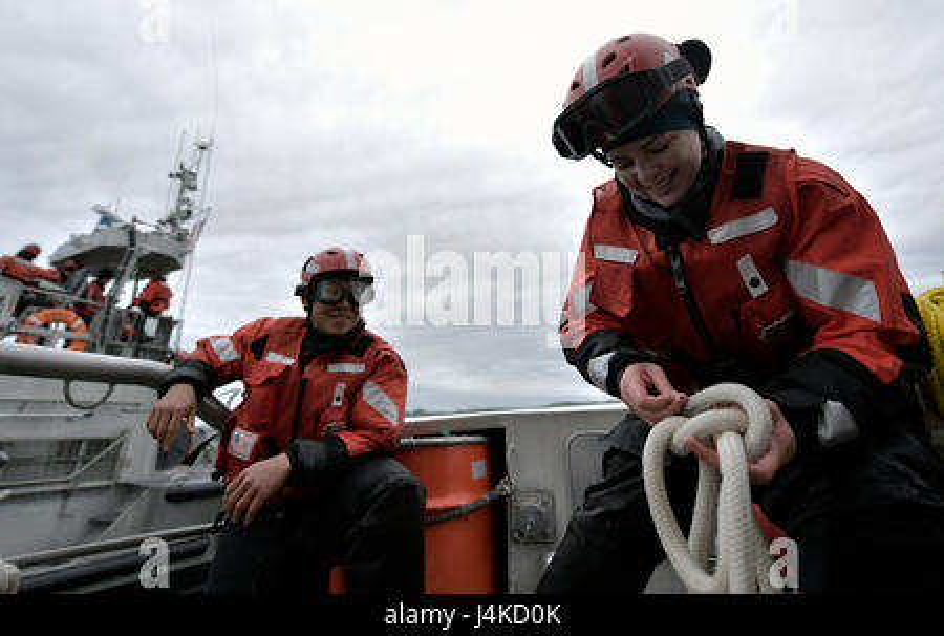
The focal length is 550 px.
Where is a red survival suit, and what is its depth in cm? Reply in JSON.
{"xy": [301, 395], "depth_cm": 167.9}
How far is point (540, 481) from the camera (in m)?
2.07
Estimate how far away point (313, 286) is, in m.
1.85
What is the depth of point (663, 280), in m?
1.17
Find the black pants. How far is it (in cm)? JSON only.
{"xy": [330, 538], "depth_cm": 149.4}
